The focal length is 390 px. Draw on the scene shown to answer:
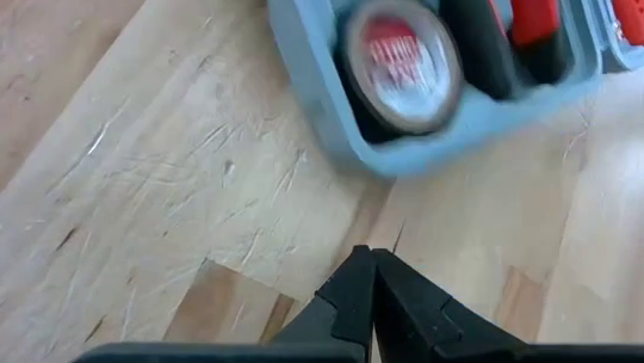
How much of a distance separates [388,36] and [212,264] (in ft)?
0.27

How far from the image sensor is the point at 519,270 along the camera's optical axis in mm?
153

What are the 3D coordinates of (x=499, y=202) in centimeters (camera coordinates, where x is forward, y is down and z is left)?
(15.0, 0.8, -7.0)

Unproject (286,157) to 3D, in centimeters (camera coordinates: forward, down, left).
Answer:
(11.4, -0.7, 1.0)

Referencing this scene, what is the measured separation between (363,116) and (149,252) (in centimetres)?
6.8

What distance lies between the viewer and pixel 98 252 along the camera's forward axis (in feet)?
0.30

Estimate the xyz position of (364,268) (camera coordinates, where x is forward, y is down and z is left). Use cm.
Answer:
(9.0, 2.0, -1.0)

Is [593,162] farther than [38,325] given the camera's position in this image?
Yes

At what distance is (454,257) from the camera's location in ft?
0.46

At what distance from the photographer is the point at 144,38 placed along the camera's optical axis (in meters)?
0.10

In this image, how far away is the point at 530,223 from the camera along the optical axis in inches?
6.25

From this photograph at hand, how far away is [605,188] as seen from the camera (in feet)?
0.61

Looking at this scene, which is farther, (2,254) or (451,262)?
(451,262)

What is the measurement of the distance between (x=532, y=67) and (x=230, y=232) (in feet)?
0.41

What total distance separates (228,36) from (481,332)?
10.0 cm

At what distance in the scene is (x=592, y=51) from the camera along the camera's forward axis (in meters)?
0.15

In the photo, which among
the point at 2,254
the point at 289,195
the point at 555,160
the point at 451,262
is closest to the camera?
the point at 2,254

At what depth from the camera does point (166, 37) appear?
106 mm

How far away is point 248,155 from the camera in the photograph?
11.0 cm

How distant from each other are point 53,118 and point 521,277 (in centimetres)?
16.6

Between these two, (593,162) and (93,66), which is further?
(593,162)

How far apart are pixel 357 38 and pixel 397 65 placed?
0.046 feet

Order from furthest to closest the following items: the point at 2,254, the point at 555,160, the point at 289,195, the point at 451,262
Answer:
1. the point at 555,160
2. the point at 451,262
3. the point at 289,195
4. the point at 2,254
